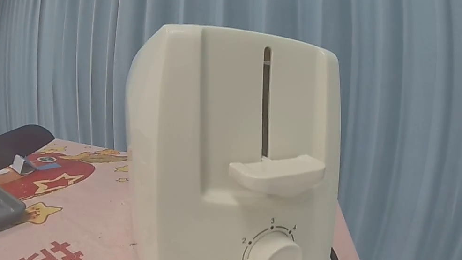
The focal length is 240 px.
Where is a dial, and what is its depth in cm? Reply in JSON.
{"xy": [275, 259], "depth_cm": 12.0}
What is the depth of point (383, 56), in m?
0.69
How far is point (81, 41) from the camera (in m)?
1.36
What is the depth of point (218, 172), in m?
0.11
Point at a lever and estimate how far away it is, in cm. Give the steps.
Position in the image: (275, 173)
Edges: (232, 178), (323, 174)
Apparent span = √((323 - 232)² + (178 - 174)²) = 91 px
True span ≈ 4.5 cm
Distance from the camera = focal length × true span / apparent span = 240 × 4.5 / 91 = 11.9 cm
